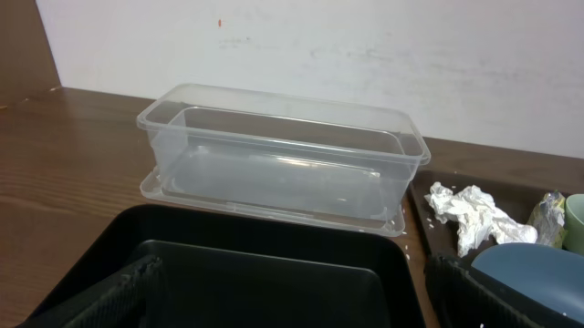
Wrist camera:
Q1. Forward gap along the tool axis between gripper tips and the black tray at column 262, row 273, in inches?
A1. Around 5.5 inches

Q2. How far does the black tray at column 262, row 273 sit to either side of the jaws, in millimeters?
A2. Left by 31 millimeters

